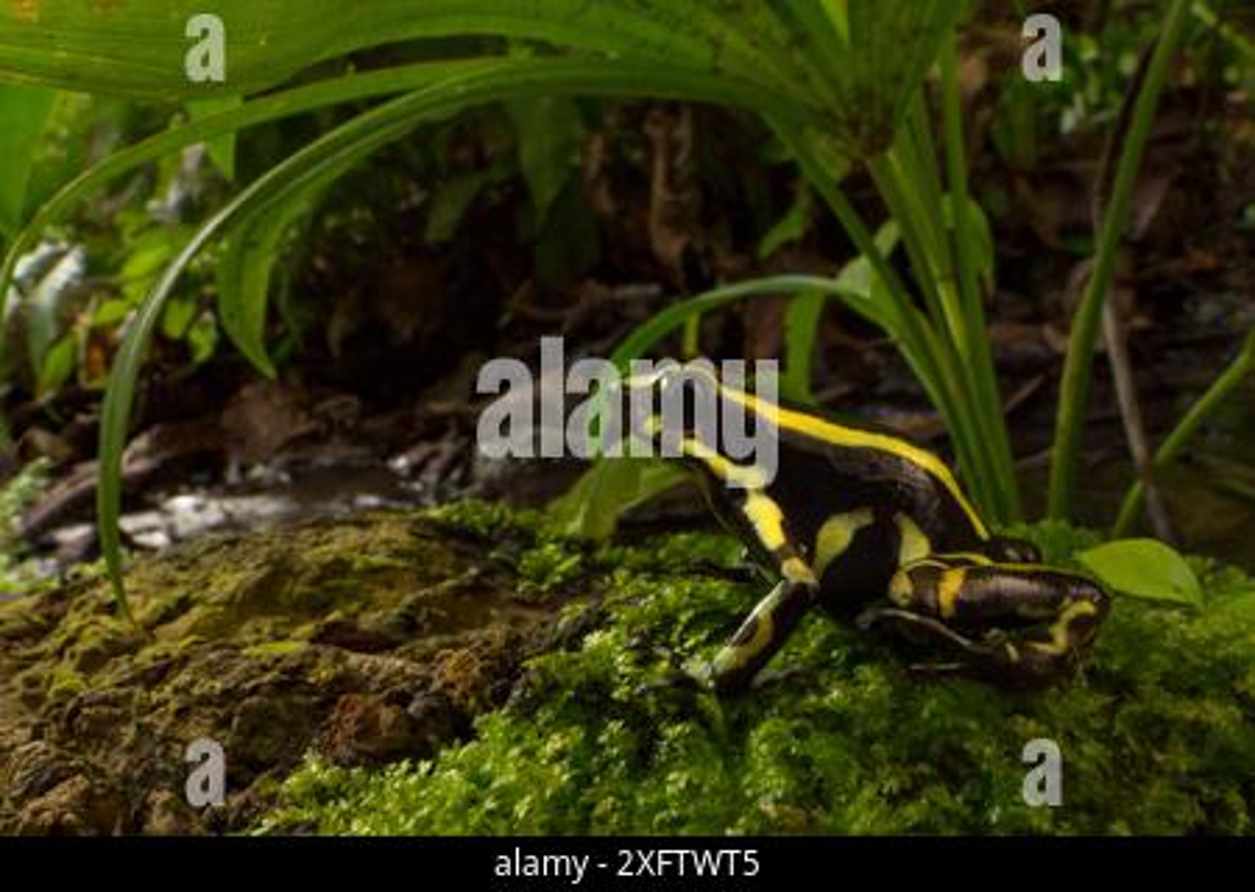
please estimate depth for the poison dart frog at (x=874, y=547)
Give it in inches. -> Roughly 5.5 in.
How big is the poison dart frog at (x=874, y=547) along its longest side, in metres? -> Looks like 0.035 m.
